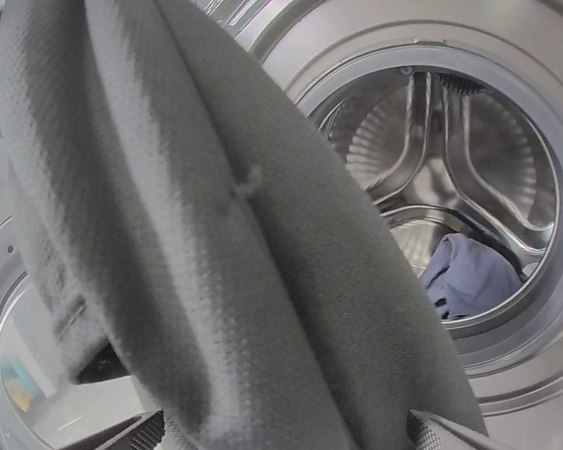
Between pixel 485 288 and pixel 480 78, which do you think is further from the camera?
pixel 485 288

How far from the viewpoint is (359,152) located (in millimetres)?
520

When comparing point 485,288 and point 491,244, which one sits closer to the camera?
point 485,288

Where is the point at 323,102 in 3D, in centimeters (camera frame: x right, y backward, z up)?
(3.7, -23.0, 11.2)

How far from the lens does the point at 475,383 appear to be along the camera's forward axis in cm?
20.7

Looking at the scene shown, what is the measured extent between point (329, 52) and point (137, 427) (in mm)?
283

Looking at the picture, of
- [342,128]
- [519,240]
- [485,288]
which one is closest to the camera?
[485,288]

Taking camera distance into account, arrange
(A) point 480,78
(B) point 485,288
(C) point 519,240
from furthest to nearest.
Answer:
(C) point 519,240 > (B) point 485,288 > (A) point 480,78

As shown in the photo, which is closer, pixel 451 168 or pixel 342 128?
pixel 451 168

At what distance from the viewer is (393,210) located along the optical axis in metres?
0.50

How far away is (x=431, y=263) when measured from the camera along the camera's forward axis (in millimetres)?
412

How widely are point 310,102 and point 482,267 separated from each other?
0.33 meters

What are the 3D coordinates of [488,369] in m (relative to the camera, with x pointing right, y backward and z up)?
(0.215, -0.194, -0.135)

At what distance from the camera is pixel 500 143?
0.37 metres

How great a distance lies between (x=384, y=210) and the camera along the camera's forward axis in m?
0.51

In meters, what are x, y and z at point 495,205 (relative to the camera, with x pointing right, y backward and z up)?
(0.370, -0.383, 0.051)

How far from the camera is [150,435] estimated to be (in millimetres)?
69

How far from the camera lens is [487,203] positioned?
1.279ft

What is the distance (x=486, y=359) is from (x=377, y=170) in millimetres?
390

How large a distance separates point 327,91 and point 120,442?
26.3cm

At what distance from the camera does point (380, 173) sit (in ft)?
1.65

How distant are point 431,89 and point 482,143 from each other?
123mm

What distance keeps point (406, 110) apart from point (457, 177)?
148mm
